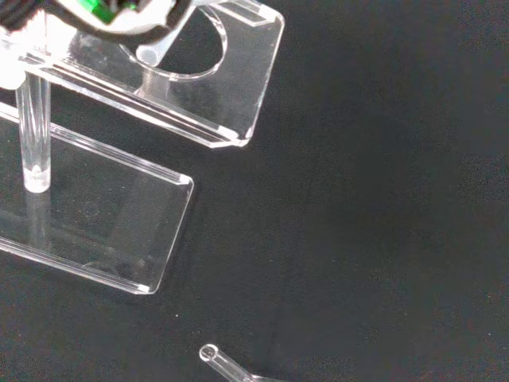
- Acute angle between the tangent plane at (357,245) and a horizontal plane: 0°
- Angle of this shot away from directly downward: 34°
